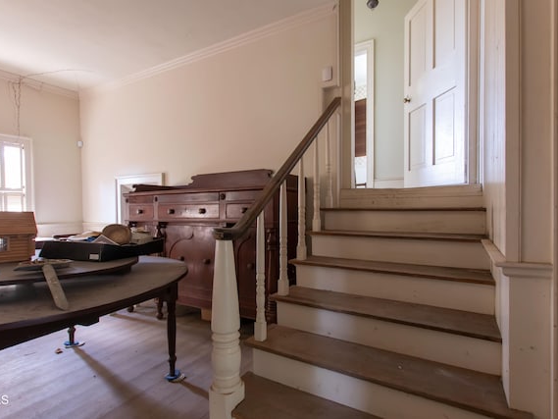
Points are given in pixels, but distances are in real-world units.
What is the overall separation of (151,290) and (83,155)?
4.03 metres

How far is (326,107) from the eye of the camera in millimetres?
2609

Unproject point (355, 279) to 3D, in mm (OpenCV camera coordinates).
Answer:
(442, 404, 1738)

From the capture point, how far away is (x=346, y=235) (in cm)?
199

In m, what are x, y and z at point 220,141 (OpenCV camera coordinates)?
(-0.63, -0.73, 3.16)

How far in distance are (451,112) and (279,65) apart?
5.04 ft

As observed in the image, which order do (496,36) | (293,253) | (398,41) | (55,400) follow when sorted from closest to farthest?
1. (496,36)
2. (55,400)
3. (293,253)
4. (398,41)

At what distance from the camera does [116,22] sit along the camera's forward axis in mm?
2622

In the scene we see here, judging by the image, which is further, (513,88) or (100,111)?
(100,111)

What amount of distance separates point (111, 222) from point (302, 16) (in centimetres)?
348

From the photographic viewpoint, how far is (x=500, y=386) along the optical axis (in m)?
1.16

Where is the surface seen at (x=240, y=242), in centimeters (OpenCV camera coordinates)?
(-31, 27, 237)

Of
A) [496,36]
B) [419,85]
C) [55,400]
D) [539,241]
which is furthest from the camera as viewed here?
[419,85]

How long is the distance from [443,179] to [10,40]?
427 cm

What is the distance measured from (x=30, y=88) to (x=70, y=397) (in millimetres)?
3949

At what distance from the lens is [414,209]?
6.61 ft

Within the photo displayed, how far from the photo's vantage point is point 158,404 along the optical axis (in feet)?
5.21

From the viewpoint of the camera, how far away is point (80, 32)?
276cm

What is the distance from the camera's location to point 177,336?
2.42 metres

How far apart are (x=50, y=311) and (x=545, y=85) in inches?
67.2

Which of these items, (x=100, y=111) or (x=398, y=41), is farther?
(x=100, y=111)

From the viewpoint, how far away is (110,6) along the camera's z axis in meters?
2.42

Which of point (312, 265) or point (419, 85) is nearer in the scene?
point (312, 265)
